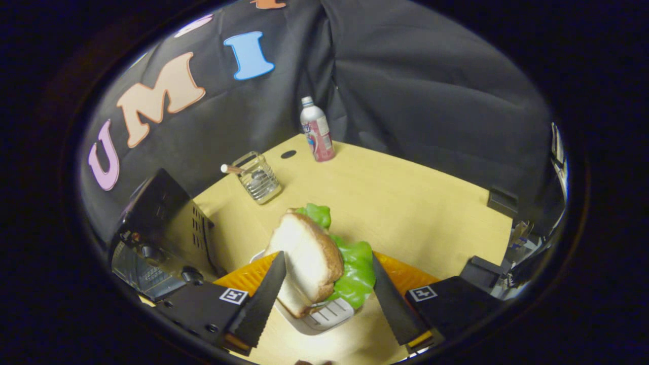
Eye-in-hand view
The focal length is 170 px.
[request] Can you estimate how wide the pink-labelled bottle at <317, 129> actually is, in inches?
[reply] 2.6 inches
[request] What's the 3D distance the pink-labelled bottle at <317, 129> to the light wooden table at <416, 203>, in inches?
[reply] 11.8 inches
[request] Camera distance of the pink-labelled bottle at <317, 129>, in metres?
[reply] 0.389 metres
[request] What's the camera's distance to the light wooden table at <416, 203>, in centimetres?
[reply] 26.4 centimetres
